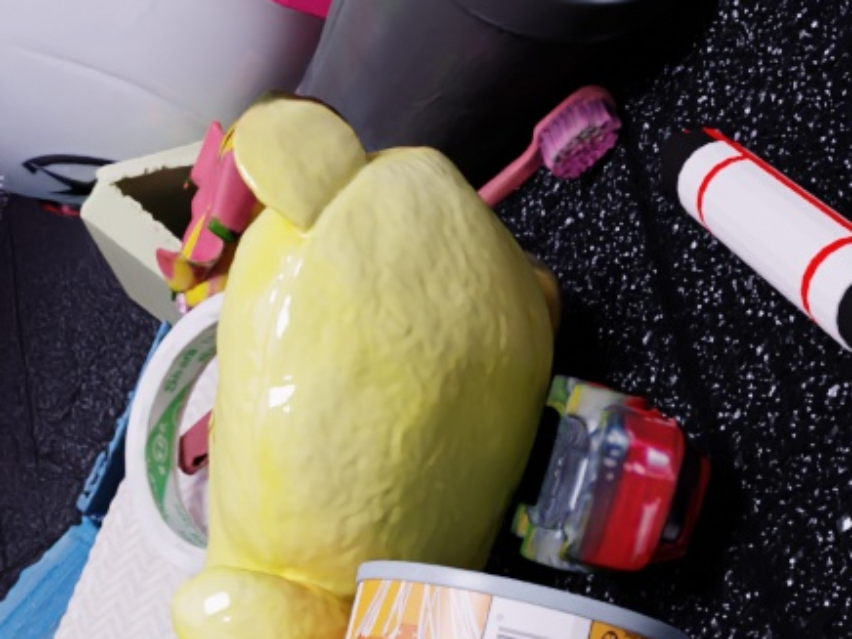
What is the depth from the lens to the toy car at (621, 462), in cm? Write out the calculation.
Edge pixels: (625, 393), (574, 571)
True span across the line of sight: about 4.4 cm
Span in the image = sqrt((625 - 574)^2 + (571 - 393)^2) = 185 px
Focal length: about 1790 px
Distance from the camera = focal length * true span / span in the image = 1790 * 4.4 / 185 = 42.6 cm
